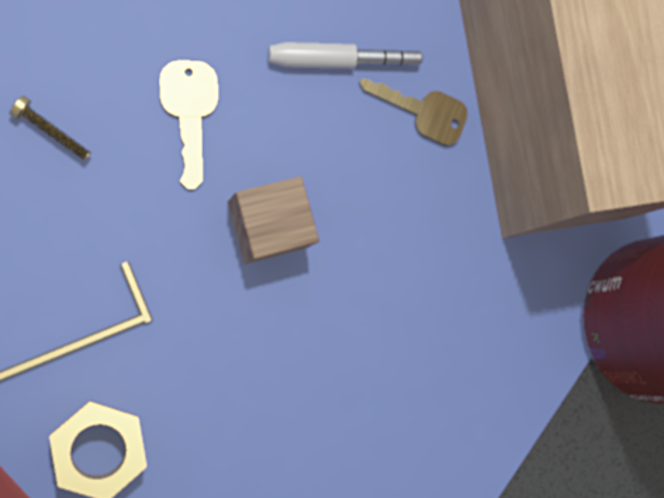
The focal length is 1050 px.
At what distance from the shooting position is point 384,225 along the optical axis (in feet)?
1.468

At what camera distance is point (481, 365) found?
451 millimetres

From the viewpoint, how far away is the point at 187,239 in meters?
0.428

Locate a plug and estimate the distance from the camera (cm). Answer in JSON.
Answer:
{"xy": [336, 55], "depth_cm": 44.0}

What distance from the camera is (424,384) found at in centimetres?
44.4

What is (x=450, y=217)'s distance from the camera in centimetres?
45.4

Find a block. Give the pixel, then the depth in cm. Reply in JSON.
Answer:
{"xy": [273, 220], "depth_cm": 41.0}

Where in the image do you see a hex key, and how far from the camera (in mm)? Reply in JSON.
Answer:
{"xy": [82, 341], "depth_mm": 412}

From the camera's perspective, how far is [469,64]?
0.464 meters

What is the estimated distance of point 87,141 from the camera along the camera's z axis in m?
0.424

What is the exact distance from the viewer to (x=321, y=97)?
0.447 m

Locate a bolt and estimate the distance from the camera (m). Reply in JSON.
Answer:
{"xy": [47, 127], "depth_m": 0.415}

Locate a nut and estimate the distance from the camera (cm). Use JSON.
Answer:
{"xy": [107, 480], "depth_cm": 39.6}
